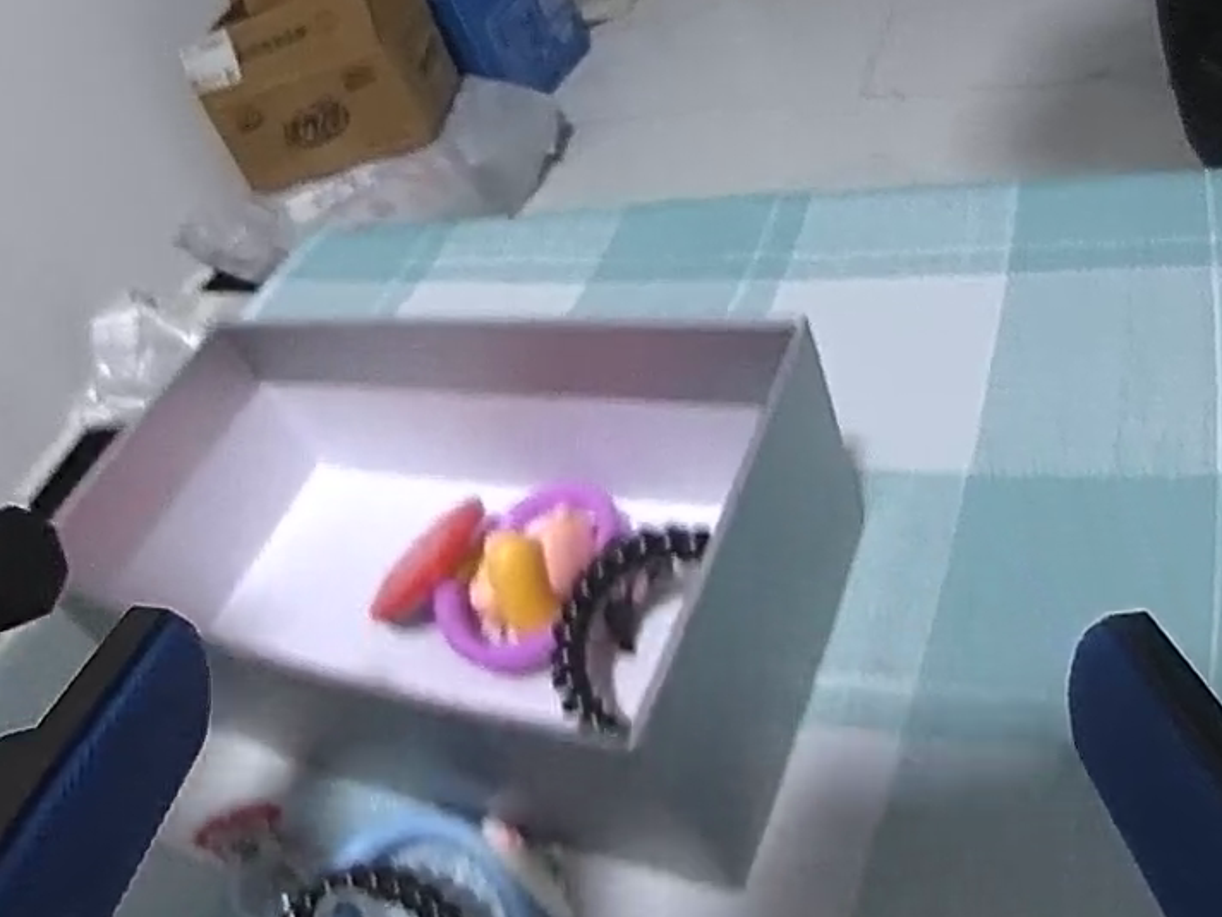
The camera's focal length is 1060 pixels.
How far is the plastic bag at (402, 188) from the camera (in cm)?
130.9
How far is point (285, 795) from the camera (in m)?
0.231
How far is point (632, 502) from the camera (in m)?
0.268
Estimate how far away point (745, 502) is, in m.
0.181
